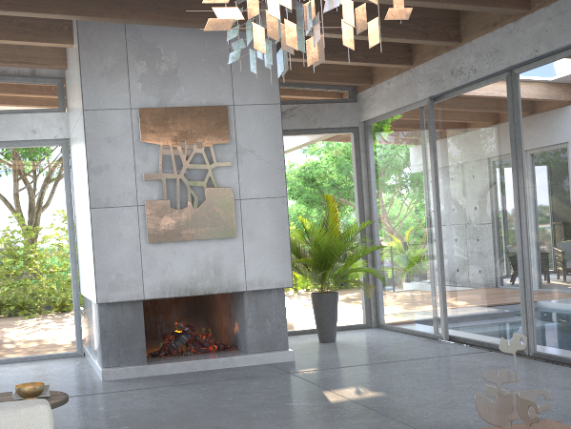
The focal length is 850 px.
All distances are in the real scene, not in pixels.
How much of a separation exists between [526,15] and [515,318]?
9.40 feet

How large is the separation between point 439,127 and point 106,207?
387 centimetres

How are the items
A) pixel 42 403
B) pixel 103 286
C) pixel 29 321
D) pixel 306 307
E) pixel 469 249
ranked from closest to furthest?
pixel 42 403 < pixel 103 286 < pixel 469 249 < pixel 29 321 < pixel 306 307

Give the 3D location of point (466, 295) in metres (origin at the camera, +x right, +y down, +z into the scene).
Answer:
(1.95, 0.88, 9.33)

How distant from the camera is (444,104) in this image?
9.57 meters

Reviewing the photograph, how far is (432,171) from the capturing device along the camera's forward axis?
9.72 m

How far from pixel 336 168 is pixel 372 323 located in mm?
2121

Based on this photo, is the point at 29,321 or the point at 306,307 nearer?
the point at 29,321

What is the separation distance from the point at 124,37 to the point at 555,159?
166 inches

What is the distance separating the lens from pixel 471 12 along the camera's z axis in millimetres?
8652

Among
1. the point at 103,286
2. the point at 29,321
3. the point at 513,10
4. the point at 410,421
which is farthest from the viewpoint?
the point at 29,321

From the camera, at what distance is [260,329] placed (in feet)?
29.0

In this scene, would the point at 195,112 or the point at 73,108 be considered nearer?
the point at 195,112

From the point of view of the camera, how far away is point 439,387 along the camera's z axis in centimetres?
694

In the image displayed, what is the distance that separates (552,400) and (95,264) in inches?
171

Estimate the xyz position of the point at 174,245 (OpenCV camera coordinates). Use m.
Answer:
(-1.11, 0.31, 8.45)

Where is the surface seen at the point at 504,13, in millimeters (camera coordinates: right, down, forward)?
(2009, -1845, 8108)

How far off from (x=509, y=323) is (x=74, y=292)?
5.05 metres

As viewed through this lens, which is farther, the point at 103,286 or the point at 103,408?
the point at 103,286

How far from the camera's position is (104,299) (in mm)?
8211

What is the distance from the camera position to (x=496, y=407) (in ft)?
11.4

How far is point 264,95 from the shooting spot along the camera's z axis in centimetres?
882

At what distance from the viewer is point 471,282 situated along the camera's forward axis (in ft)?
30.3
